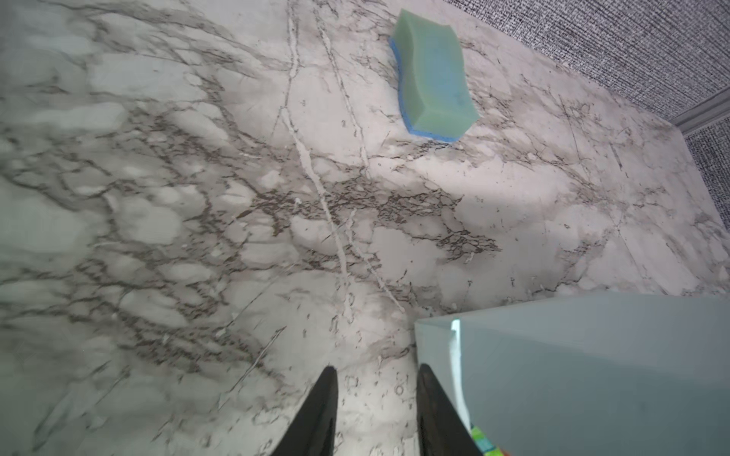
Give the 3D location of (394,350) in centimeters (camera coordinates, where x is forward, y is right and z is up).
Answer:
(17.1, 1.3, -7.3)

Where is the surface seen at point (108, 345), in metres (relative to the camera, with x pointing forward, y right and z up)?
(0.121, -0.128, -0.050)

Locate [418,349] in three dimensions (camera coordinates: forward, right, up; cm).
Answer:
(17.1, 2.8, -7.2)

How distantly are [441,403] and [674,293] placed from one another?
44.4cm

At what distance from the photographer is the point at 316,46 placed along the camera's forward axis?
22.8 cm

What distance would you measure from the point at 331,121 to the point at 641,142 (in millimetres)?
543

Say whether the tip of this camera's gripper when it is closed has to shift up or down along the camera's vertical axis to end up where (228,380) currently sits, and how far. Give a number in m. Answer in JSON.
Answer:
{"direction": "down", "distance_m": 0.021}

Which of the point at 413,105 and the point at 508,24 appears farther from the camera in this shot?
the point at 508,24

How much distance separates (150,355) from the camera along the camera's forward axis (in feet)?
0.41

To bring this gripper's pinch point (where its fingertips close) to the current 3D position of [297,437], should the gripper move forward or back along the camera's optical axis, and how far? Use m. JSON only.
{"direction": "back", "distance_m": 0.032}

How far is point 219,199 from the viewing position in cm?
15.9

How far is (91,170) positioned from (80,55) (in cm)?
7.4

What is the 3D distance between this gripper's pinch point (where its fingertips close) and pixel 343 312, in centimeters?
7.5

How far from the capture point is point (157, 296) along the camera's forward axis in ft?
0.44

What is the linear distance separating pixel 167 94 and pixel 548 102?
0.43 meters

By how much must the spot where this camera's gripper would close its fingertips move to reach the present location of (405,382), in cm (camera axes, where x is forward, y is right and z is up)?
(7.3, 2.0, -4.0)

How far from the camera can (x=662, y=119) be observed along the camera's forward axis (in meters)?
0.51

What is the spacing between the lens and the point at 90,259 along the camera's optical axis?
0.421 feet

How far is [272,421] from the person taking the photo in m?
0.14

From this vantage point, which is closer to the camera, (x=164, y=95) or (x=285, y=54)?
(x=164, y=95)

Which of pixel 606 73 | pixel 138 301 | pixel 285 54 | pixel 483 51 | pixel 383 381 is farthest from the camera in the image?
pixel 606 73

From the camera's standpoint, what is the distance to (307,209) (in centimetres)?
17.9

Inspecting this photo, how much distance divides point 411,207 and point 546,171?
20.0 cm

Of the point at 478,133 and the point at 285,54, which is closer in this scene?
the point at 285,54

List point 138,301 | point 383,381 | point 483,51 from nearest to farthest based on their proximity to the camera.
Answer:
point 138,301, point 383,381, point 483,51

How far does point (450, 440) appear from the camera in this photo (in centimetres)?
6.2

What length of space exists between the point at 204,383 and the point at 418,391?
11.2 cm
